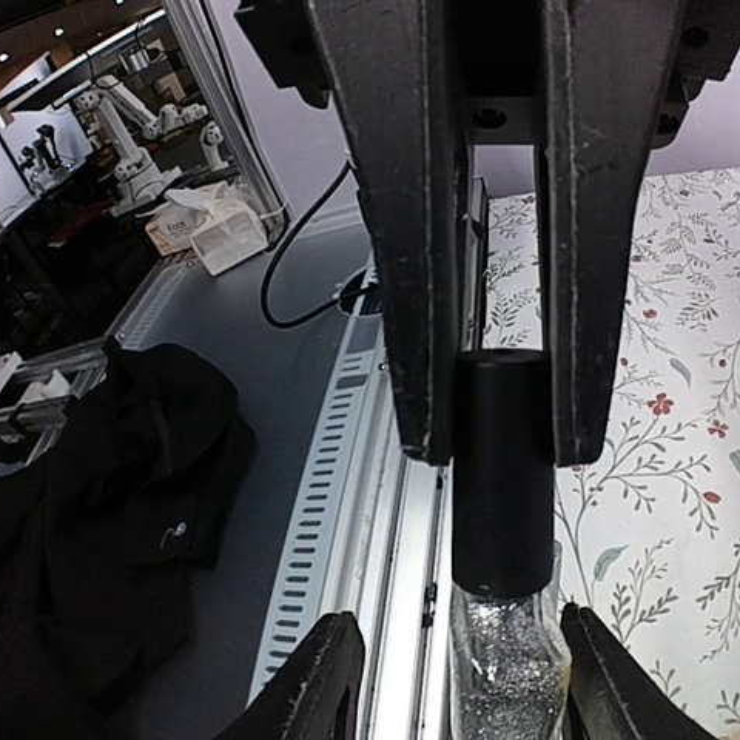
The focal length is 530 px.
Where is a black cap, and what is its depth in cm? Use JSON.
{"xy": [501, 424], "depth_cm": 6.8}
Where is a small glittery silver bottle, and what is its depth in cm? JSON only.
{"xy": [509, 651], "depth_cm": 6.9}
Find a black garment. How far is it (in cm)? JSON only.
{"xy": [70, 589], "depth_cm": 31.7}
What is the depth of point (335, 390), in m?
0.452
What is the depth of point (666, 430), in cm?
33.7
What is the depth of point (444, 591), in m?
0.300
